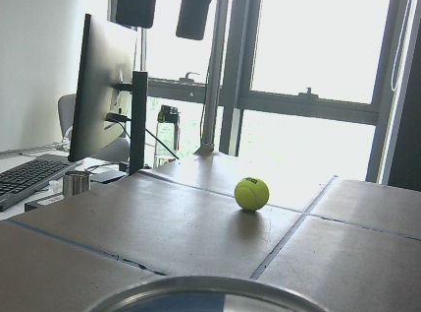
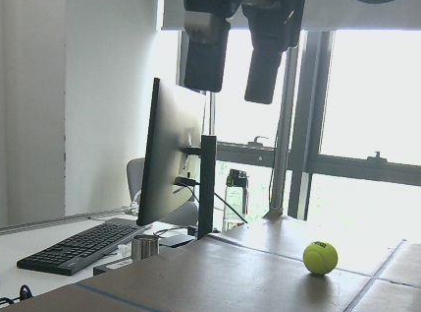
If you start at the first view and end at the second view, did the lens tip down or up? up
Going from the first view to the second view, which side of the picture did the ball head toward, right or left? right
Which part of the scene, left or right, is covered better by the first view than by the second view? right
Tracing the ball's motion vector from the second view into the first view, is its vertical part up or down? up
